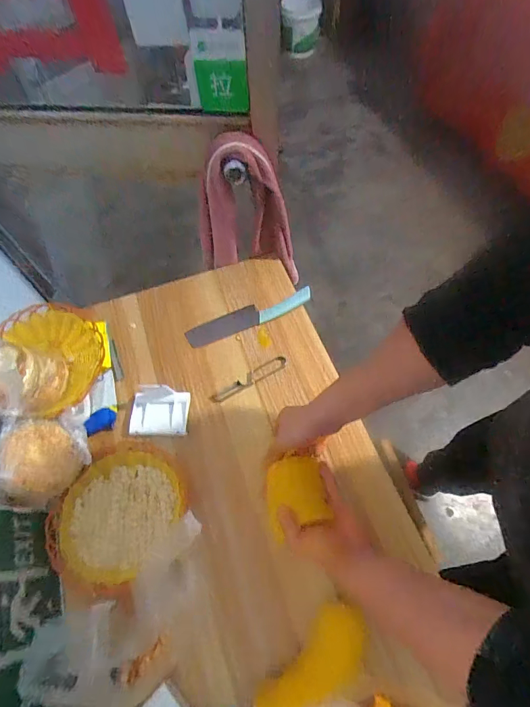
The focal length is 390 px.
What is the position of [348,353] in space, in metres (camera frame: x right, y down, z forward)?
(0.358, -0.001, 1.655)

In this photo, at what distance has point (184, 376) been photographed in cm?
72.4

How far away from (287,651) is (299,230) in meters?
1.640

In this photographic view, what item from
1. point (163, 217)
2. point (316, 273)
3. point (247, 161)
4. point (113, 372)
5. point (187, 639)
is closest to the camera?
point (187, 639)

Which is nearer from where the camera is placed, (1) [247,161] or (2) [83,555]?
(2) [83,555]

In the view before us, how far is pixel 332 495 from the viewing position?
0.573 m

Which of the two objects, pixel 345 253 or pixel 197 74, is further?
pixel 345 253

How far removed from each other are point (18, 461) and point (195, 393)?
0.288m

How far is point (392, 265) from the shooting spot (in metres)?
1.856

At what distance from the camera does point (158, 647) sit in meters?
0.510

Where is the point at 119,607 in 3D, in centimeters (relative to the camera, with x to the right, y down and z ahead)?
(-19.8, 34.7, 52.6)

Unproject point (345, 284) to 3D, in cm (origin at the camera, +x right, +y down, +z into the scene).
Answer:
(38.3, -32.6, 183.3)

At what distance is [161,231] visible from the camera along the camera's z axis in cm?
126.6

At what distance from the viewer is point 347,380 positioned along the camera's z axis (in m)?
0.537

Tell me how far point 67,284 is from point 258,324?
0.928m

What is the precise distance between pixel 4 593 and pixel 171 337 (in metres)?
0.460

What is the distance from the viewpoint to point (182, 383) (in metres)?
0.720

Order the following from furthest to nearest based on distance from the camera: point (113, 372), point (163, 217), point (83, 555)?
point (163, 217)
point (113, 372)
point (83, 555)

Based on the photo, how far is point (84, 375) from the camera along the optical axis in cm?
69.1

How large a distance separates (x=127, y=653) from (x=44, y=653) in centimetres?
9.6

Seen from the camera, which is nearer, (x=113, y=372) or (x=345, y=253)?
(x=113, y=372)

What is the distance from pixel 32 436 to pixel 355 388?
467 millimetres

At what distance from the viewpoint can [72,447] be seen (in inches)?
22.58
